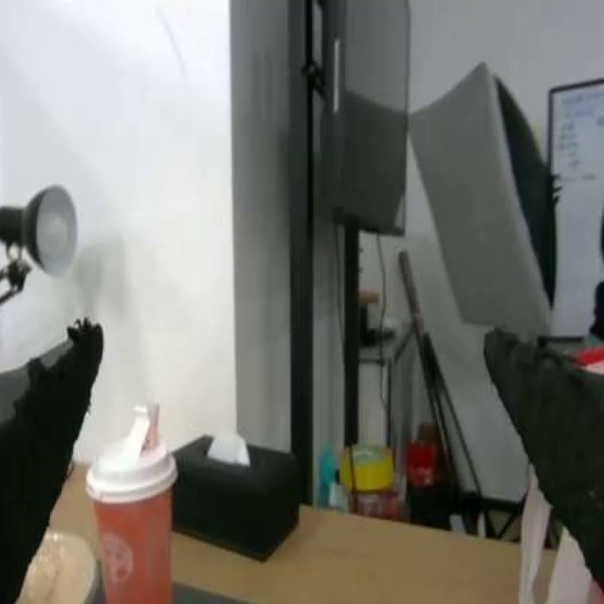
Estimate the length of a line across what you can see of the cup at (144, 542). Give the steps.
True span: about 6.8 cm
Endpoints: (99, 541), (170, 543)
Apparent span = sqrt((170 - 99)^2 + (543 - 541)^2) = 71 px
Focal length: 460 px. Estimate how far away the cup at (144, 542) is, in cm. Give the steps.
Depth = focal length * true span / apparent span = 460 * 6.8 / 71 = 44.1 cm
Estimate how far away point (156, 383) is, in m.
0.983
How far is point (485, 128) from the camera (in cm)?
147.7
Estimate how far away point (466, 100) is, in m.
1.504
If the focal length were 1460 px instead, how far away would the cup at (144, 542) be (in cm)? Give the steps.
Depth = focal length * true span / apparent span = 1460 * 6.8 / 71 = 139.8 cm
